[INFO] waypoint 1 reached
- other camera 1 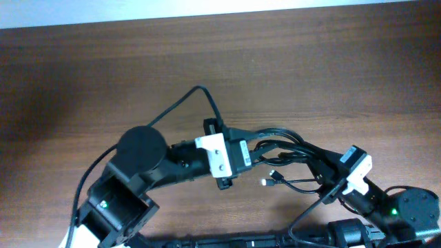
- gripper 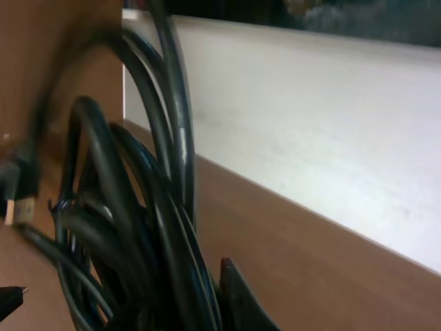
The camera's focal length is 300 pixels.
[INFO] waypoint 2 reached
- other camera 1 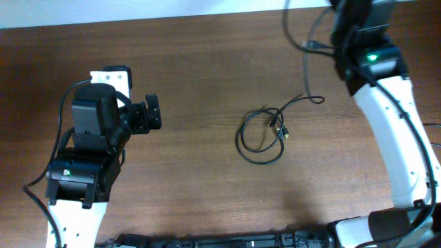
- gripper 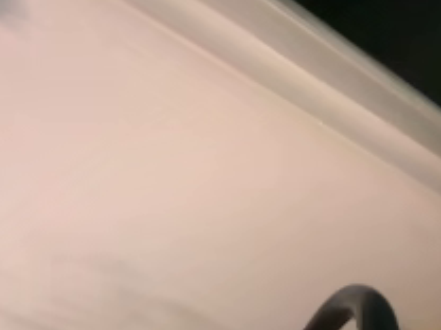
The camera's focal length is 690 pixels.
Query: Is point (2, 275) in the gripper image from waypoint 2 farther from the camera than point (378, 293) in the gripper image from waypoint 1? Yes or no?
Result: No.
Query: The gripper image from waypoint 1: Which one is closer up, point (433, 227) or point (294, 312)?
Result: Point (294, 312).
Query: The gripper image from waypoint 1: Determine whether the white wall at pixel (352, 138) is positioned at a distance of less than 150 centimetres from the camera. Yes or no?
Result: Yes.
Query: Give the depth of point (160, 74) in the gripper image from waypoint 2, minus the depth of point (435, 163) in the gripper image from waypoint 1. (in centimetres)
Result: -18.9 centimetres.
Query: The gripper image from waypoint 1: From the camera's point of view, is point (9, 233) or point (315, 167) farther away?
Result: Point (315, 167).
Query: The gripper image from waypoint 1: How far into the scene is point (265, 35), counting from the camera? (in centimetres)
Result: 69.6 centimetres.
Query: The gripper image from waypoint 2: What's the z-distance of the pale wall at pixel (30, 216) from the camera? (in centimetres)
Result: 41.8 centimetres.
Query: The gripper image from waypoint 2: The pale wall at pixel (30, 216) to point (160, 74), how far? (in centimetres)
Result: 11.8 centimetres.
